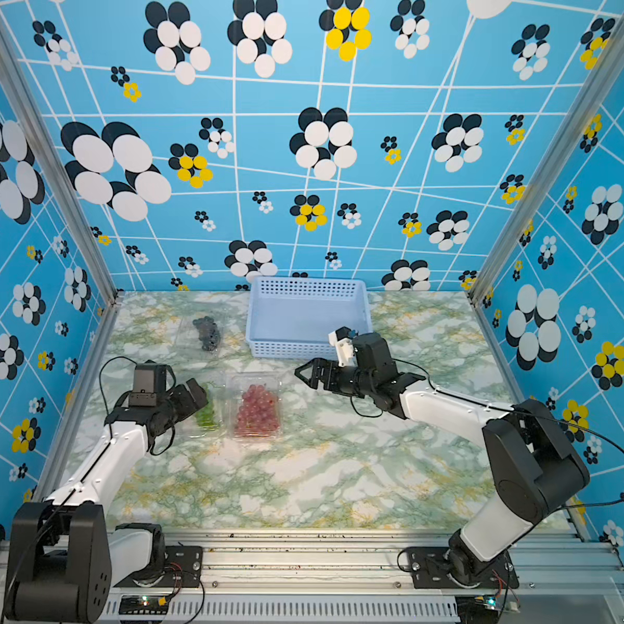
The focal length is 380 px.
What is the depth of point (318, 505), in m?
0.829
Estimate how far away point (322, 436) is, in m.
0.931
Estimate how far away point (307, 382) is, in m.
0.825
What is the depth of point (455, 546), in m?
0.680
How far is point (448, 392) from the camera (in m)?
0.599
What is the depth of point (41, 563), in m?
0.433
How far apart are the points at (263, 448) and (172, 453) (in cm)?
21.3
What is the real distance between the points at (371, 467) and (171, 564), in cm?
46.7
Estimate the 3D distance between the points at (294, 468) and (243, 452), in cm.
12.6
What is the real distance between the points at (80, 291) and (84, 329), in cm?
11.8
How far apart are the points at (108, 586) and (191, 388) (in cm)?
41.0
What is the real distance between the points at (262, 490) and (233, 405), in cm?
20.7
